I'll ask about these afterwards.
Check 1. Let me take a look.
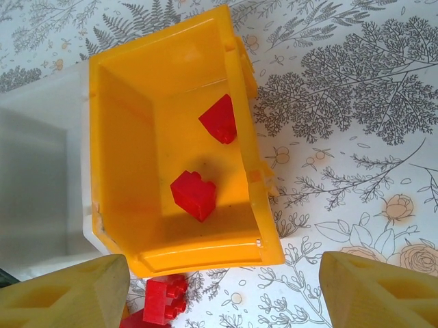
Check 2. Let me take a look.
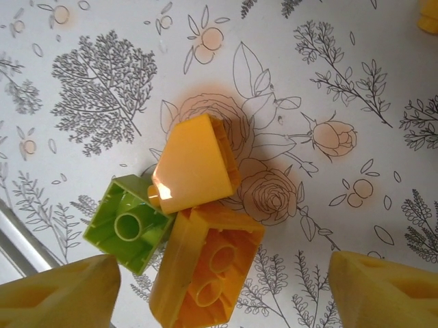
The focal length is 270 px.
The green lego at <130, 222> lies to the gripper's left.
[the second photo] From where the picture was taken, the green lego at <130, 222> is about 12 cm away.
